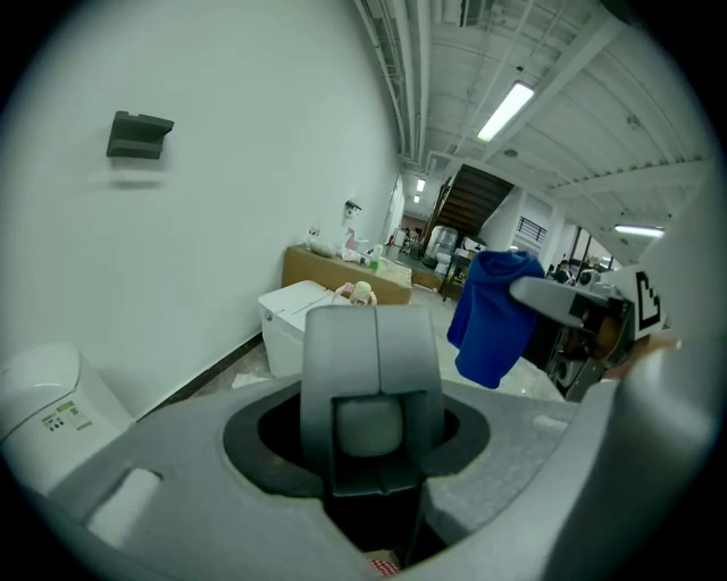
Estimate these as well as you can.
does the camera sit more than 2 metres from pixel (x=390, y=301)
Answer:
no
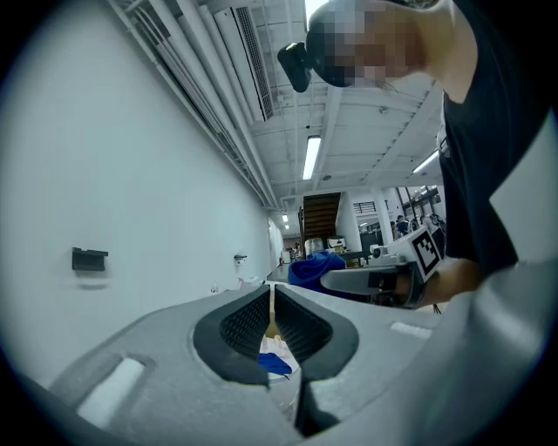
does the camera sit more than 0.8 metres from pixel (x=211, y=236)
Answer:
yes
